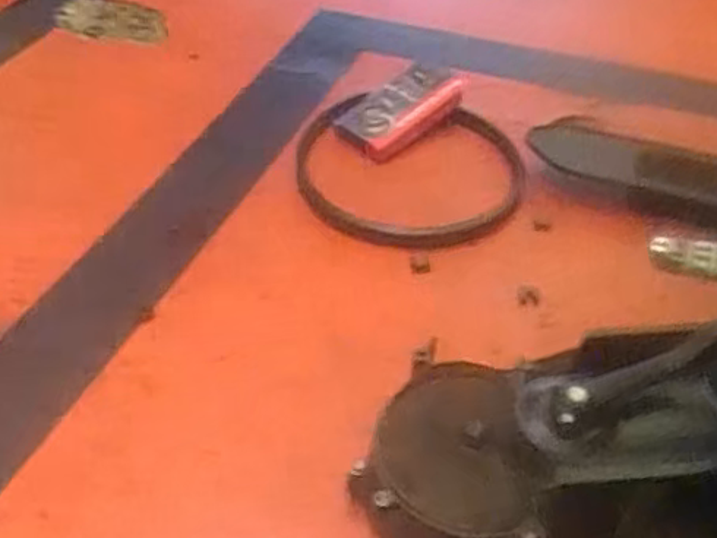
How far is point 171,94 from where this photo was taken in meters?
1.018

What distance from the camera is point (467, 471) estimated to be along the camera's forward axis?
20.76 inches

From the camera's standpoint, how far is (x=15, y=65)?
1040mm

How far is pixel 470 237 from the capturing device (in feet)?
2.697

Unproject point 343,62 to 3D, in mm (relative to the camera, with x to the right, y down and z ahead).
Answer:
(-20, -277, 1126)

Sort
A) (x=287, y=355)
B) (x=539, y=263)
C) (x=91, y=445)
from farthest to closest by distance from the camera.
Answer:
1. (x=539, y=263)
2. (x=287, y=355)
3. (x=91, y=445)

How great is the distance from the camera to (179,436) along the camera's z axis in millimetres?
634

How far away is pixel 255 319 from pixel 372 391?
131 millimetres

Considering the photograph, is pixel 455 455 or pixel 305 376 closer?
pixel 455 455

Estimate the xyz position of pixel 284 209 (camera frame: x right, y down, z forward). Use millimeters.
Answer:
(-74, -59, 842)

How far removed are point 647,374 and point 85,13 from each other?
103.3cm

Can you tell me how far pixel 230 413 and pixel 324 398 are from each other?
7.4 centimetres

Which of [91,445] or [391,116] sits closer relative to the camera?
[91,445]

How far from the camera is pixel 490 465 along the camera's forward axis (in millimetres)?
527

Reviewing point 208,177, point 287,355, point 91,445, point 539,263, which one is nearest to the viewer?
point 91,445

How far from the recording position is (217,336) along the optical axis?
0.709 m

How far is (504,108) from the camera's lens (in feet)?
3.427

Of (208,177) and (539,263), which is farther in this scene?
(208,177)

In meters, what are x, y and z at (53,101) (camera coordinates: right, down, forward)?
(-0.354, -0.194, 0.988)

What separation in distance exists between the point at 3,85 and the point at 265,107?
0.306 metres

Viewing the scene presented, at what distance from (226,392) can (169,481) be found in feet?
0.287

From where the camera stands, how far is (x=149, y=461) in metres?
0.621

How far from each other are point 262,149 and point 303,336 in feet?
1.358
